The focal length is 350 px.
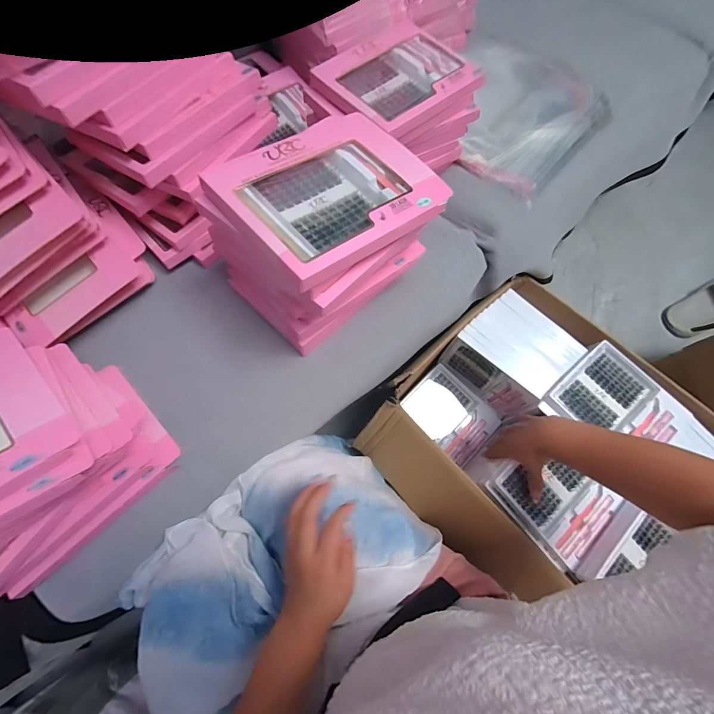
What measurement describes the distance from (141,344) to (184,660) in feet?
1.241

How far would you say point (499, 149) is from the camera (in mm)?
601

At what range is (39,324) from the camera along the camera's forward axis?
0.421 meters

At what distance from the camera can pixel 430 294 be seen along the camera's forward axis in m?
0.535

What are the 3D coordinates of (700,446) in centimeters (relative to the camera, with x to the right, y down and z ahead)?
(55.3, 14.5, 56.8)

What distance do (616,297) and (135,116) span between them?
121.6cm

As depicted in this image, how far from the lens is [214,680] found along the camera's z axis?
1.241 ft

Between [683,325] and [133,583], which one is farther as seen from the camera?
[683,325]

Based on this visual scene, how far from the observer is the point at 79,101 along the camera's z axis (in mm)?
346

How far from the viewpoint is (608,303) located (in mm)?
1043

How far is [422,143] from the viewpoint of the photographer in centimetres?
51.9

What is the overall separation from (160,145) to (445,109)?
0.367 meters

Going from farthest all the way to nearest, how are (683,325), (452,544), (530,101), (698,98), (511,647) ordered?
(683,325) → (698,98) → (530,101) → (452,544) → (511,647)

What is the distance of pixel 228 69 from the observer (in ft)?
1.431

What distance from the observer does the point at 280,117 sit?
2.077ft

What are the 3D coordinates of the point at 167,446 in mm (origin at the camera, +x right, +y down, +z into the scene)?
(-224, 106, 413)

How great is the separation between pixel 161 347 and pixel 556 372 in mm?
628

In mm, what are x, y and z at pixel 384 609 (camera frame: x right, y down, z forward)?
(32, 289, 398)

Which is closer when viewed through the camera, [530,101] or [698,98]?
[530,101]

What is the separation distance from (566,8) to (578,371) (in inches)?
32.42

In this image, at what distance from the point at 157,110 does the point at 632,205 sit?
137.1 cm

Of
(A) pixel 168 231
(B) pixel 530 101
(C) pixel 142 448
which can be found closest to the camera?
(C) pixel 142 448

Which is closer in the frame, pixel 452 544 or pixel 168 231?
pixel 168 231
